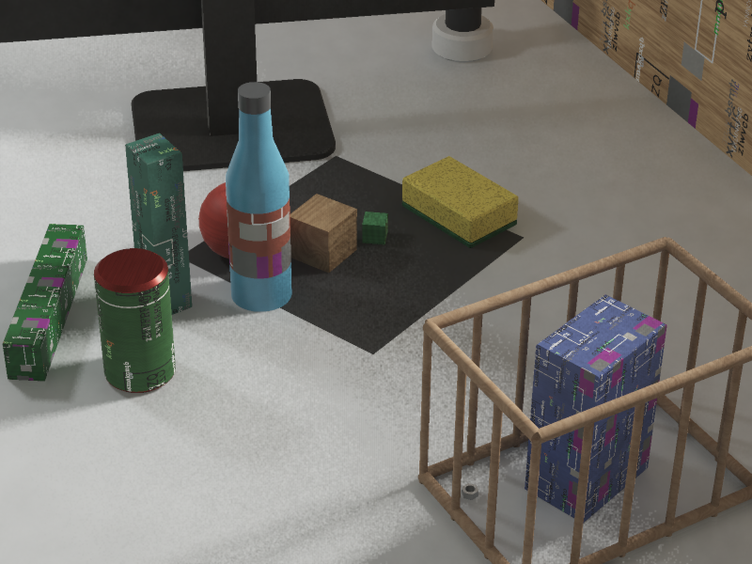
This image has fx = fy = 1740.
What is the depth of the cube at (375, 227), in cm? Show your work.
True size: about 3.2 cm
Endpoints: (375, 212), (375, 243)
Size in pixels = 243 - 212 = 31 px
Distance = focal length * true size / size in pixels = 1740 * 3.2 / 31 = 179.6 cm
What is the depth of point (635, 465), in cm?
137.8
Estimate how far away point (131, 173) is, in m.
1.63
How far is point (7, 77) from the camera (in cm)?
207.3
